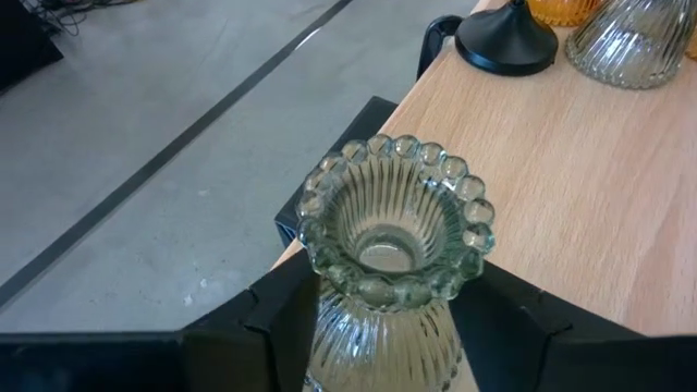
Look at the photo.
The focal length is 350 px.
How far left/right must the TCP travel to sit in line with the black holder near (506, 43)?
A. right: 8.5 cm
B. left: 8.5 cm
A.

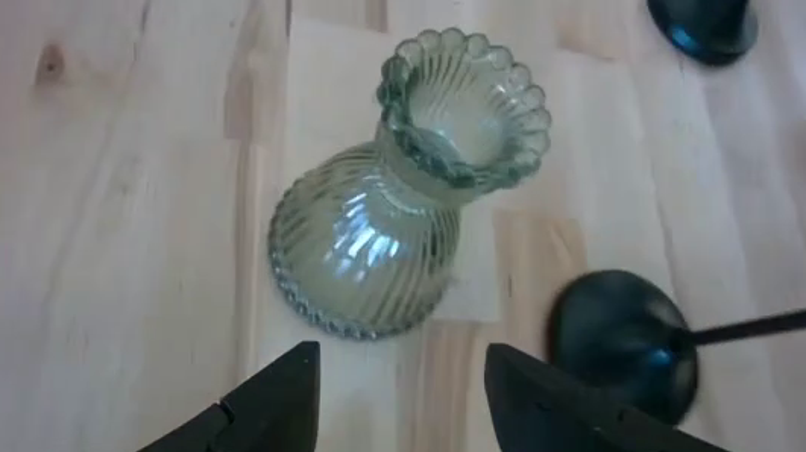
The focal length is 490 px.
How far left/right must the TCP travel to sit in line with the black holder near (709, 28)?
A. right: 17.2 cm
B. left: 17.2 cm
A.

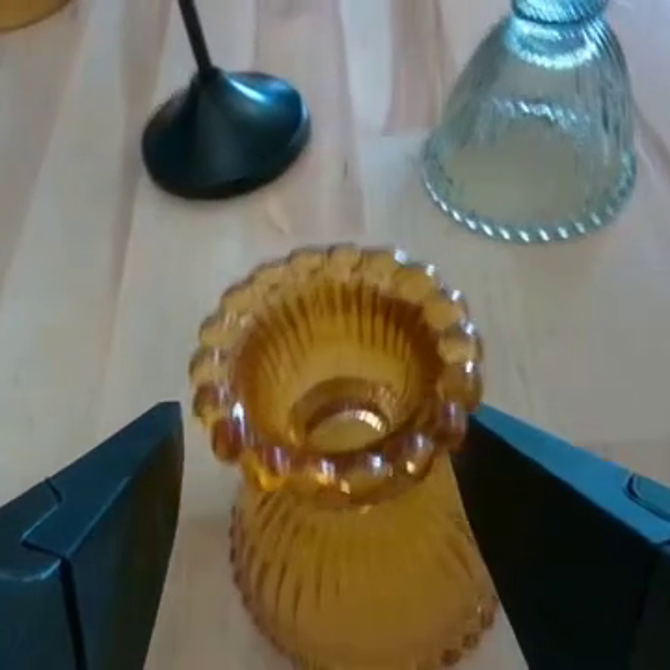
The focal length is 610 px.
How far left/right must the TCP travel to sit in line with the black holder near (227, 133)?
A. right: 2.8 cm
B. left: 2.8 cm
B.

